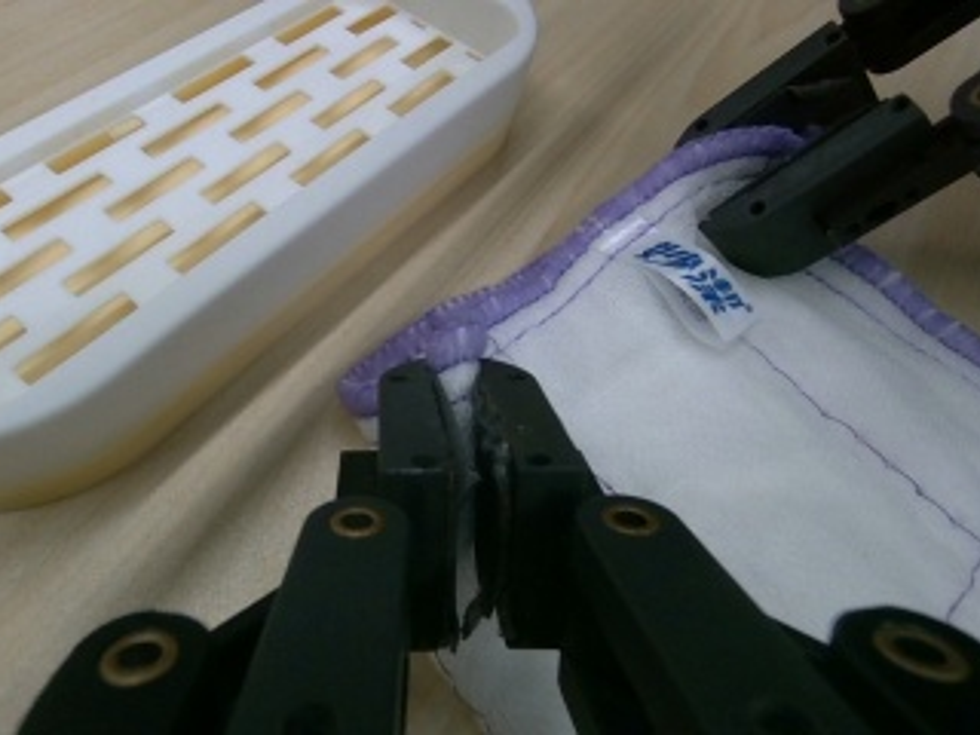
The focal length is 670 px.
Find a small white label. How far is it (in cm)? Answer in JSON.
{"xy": [693, 283], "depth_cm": 11.1}
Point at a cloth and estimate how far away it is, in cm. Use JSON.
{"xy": [828, 433], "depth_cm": 10.2}
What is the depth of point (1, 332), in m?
0.109
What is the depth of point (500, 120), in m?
0.152
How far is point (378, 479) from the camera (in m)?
0.077
